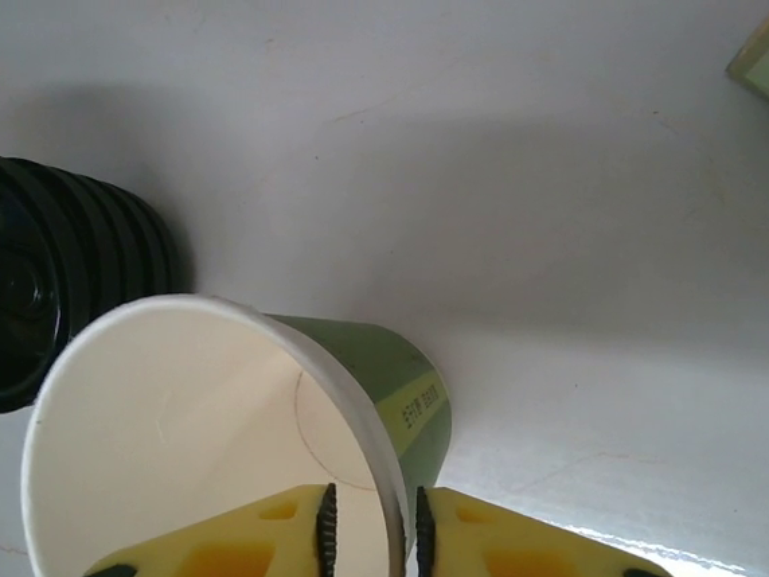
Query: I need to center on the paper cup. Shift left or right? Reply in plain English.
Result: From what I can see, left.
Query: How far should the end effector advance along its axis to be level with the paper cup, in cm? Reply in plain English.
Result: Something like 5.5 centimeters.
